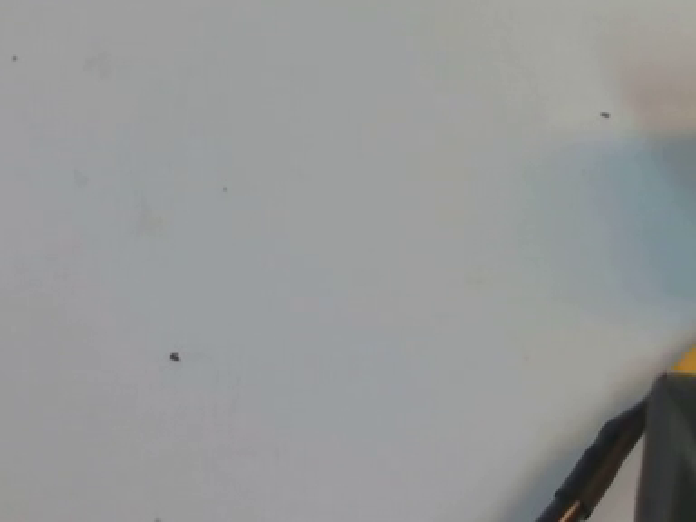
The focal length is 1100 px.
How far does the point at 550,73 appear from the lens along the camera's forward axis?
391mm

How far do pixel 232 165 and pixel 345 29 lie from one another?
3.40 inches

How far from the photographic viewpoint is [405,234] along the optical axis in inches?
13.40

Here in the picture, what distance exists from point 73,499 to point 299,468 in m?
0.058

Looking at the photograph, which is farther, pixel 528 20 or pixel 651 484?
pixel 528 20

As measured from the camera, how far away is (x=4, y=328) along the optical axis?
1.076 feet

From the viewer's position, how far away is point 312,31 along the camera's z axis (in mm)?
425

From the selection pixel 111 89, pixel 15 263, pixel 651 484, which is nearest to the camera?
pixel 651 484

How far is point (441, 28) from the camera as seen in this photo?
0.419m

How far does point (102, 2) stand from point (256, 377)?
221 millimetres

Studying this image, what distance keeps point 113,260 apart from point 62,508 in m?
0.089

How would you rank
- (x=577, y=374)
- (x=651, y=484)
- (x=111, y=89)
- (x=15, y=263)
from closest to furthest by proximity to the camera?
(x=651, y=484), (x=577, y=374), (x=15, y=263), (x=111, y=89)

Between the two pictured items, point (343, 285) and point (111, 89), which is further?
point (111, 89)

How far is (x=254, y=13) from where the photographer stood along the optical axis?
0.439 meters

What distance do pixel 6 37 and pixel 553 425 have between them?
0.283 meters

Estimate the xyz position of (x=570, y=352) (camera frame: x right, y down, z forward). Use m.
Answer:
(0.060, 0.025, 0.302)

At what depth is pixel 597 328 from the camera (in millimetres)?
306

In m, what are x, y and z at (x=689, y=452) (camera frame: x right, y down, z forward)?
(0.030, 0.017, 0.100)

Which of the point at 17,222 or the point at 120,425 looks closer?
the point at 120,425

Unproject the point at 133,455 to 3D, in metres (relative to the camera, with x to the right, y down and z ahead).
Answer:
(-0.056, 0.051, 0.291)

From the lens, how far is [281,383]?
0.303m

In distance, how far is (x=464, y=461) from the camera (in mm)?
280

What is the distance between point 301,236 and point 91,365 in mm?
75
